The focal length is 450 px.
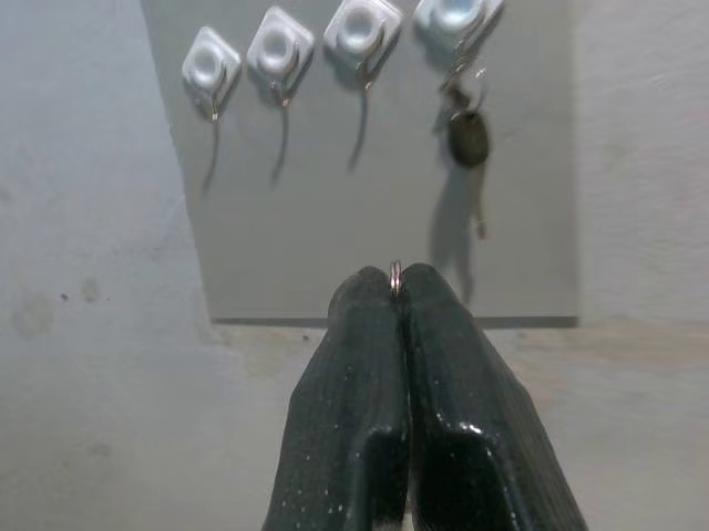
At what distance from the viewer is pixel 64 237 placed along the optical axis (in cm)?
43.4

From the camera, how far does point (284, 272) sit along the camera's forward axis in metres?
0.355

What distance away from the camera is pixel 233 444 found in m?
0.420

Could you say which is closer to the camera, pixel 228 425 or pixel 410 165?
pixel 410 165

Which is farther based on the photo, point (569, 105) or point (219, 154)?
point (219, 154)

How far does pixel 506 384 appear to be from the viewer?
0.064 metres

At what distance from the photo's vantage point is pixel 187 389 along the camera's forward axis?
1.393 ft

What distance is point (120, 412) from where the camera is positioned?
1.530ft

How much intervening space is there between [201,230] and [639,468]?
0.369 metres

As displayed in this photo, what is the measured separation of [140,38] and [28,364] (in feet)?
1.262

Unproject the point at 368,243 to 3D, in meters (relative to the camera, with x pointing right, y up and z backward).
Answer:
(0.010, 0.011, -0.323)

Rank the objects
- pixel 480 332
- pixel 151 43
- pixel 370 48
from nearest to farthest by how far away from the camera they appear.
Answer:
pixel 480 332, pixel 370 48, pixel 151 43

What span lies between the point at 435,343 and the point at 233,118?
1.025 feet

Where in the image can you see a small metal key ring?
(394, 278)

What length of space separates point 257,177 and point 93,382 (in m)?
0.307

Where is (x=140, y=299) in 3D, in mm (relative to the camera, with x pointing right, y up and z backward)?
(-202, -38, -419)

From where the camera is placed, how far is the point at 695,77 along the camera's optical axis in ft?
0.792

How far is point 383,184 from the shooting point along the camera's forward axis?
1.014 ft
